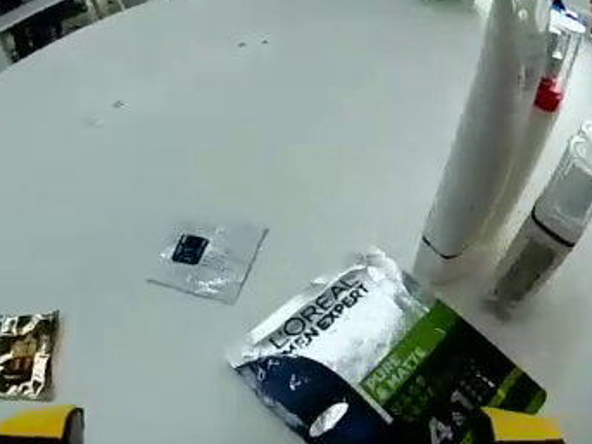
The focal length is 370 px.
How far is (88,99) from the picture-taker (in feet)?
1.371

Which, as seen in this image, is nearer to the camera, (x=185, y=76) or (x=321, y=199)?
(x=321, y=199)

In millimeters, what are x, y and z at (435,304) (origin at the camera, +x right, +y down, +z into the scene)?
(85, 49, 205)

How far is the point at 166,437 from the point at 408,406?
0.428 feet

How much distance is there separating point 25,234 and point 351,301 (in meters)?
0.282

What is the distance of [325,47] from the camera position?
47.3cm

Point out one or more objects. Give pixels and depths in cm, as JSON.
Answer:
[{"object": "dark-and-green sachet", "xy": [392, 389], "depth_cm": 17.4}, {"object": "white desk", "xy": [235, 97], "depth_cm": 37.9}]

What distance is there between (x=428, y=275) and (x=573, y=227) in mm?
100

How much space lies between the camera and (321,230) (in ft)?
0.830

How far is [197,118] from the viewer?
1.169 ft

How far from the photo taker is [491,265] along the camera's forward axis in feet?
0.750

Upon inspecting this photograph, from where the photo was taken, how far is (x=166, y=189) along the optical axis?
28.6 cm

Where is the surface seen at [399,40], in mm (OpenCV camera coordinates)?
(162, -283, 502)

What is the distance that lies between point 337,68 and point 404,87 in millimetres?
87

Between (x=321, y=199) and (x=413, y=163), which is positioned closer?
(x=321, y=199)

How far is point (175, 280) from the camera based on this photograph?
0.228 metres

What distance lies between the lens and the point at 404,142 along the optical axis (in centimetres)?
32.0

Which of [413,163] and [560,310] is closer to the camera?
[560,310]
